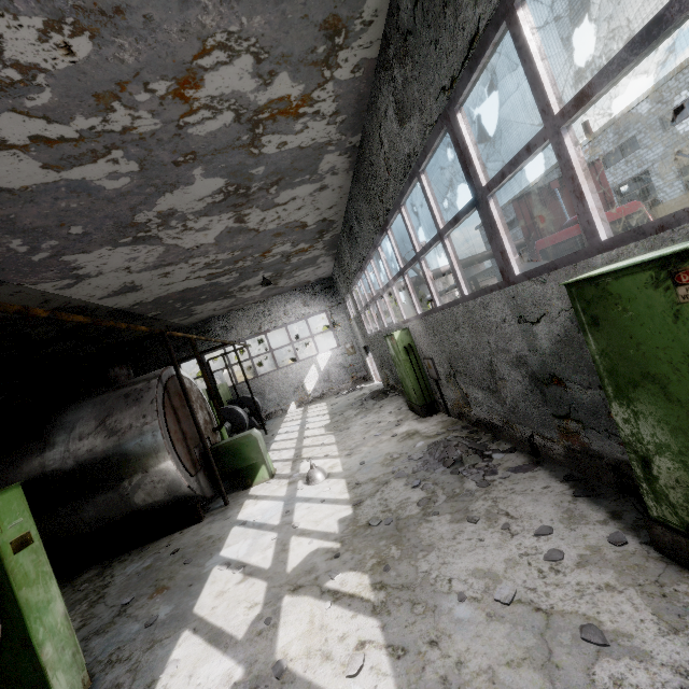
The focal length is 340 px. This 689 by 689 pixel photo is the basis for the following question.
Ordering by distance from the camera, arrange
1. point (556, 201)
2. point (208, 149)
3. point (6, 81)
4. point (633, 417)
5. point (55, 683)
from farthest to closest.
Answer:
point (556, 201) > point (208, 149) > point (6, 81) > point (55, 683) > point (633, 417)

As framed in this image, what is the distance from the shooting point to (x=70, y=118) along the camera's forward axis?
15.7 ft

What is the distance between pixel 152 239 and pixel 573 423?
976cm

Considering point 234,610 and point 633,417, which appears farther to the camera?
point 234,610

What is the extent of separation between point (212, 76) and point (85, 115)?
1.85 meters

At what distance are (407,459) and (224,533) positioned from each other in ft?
12.8

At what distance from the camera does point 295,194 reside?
9.30m

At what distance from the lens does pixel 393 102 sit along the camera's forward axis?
5.74m

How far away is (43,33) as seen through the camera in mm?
3709

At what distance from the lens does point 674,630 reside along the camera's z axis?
7.81 feet

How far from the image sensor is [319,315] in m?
27.0

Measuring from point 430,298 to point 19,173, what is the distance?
57368mm

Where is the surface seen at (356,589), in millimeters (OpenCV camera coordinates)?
(140, 2772, 3898)

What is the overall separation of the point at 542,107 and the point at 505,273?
190cm

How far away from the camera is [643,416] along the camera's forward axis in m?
2.67

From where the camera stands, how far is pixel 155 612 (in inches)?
194

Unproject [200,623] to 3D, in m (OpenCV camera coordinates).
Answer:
(-1.80, 3.49, 4.30)

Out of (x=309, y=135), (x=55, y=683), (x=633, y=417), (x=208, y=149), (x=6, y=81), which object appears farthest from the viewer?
(x=309, y=135)

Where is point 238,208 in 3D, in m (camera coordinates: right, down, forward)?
(-2.75, -3.53, 8.92)

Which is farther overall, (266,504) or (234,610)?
(266,504)

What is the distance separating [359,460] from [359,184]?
7.05m

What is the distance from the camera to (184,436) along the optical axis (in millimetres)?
8414
